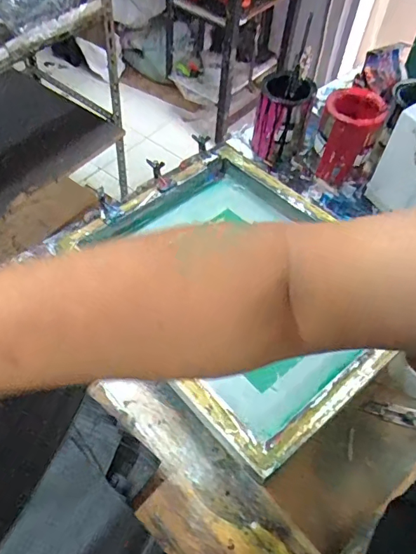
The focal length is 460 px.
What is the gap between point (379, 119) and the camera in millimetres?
855

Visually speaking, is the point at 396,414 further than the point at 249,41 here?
No

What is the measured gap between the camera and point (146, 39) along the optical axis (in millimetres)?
2400

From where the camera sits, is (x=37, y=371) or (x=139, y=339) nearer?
(x=37, y=371)

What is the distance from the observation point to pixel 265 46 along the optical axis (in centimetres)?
224.1

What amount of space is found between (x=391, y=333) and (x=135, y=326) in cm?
14.7

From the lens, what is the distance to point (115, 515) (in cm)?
56.5

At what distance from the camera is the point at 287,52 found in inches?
92.09

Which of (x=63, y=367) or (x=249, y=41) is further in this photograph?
(x=249, y=41)

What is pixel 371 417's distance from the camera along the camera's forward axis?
0.685 meters

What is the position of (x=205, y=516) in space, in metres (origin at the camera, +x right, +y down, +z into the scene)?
(-0.004, 0.306, 0.599)

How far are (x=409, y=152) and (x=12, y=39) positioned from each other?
0.970 metres

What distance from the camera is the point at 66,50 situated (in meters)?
2.531

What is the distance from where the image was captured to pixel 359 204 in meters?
0.922

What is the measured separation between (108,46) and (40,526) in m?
1.311

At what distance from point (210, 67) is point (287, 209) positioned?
1548 mm

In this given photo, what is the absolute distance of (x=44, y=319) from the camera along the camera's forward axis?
188 millimetres

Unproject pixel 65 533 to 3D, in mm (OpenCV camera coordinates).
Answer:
(-170, 304, 546)

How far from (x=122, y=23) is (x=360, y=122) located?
6.717ft

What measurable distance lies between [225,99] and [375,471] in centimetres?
192.1

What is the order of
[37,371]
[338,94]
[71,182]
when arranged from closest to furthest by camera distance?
1. [37,371]
2. [338,94]
3. [71,182]

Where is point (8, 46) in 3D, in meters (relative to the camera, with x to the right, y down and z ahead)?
(-0.499, -0.577, 1.127)

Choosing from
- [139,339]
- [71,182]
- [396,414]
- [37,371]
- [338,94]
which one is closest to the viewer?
[37,371]
